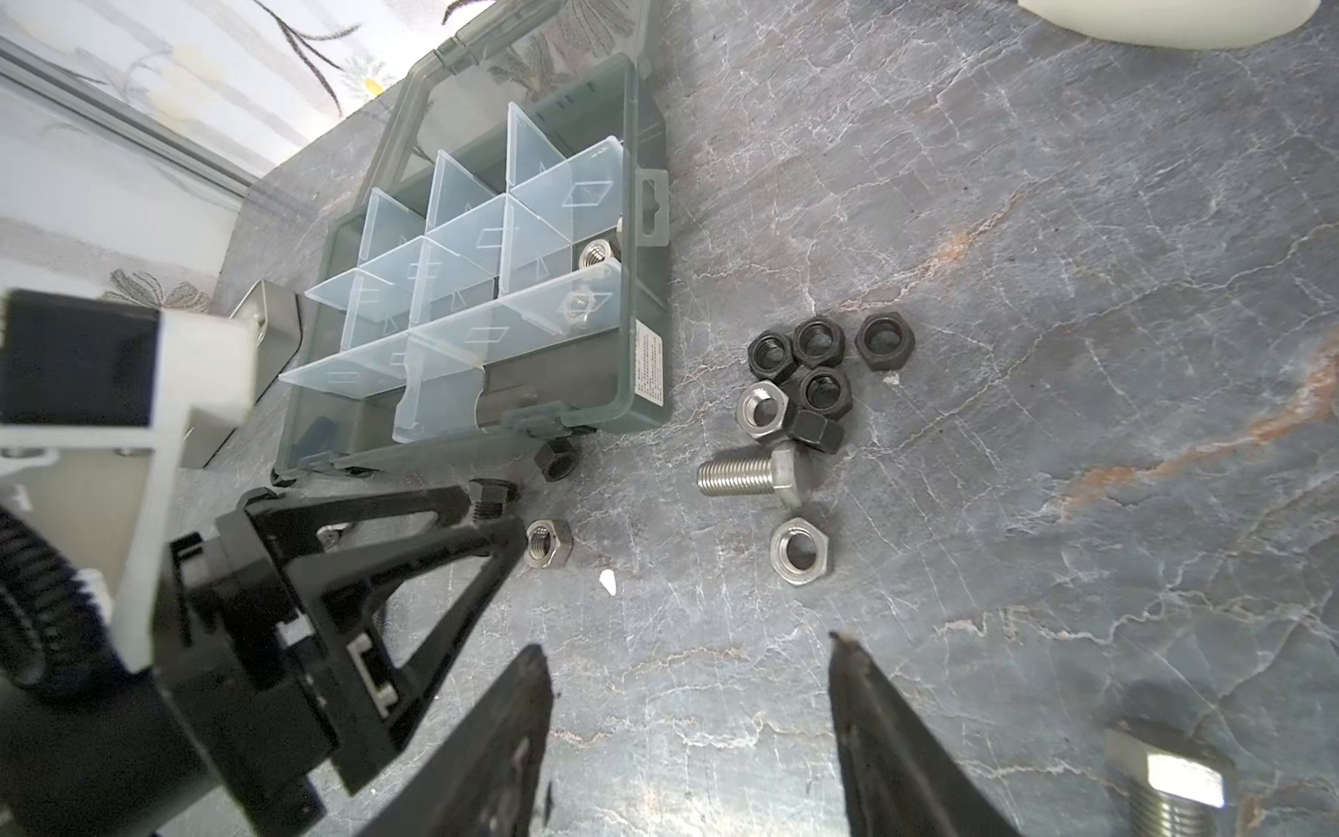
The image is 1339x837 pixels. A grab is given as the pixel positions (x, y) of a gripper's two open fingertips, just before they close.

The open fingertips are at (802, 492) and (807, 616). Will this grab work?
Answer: No

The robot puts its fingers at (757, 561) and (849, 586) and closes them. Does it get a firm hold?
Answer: Yes

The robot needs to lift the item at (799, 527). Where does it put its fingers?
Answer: [[738, 583], [878, 515]]

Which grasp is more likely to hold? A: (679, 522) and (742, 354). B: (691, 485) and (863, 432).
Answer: B

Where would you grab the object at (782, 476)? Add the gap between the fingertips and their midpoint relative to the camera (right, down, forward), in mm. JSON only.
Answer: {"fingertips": [[771, 432], [801, 524]], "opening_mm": 39, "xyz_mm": [43, 30, 206]}

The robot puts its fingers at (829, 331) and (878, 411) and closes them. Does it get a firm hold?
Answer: No

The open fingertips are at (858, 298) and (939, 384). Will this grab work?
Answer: Yes

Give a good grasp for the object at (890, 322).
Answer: [[870, 308], [899, 386]]

